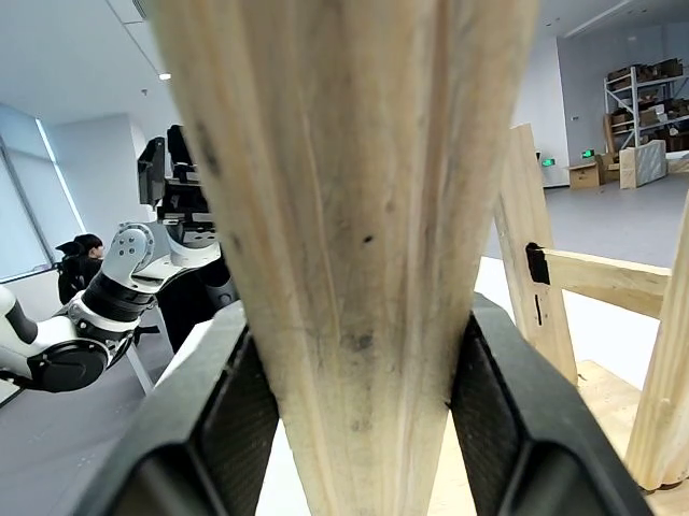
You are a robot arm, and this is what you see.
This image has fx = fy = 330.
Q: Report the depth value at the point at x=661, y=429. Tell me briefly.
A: Around 0.178 m.
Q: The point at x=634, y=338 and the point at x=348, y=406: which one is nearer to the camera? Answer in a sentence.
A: That's the point at x=348, y=406.
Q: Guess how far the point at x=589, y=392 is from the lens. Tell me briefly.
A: 0.296 m, roughly.
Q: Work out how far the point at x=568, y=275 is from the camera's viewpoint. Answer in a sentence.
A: I'd estimate 0.230 m.
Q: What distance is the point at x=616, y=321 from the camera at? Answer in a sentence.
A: It's roughly 0.388 m from the lens.
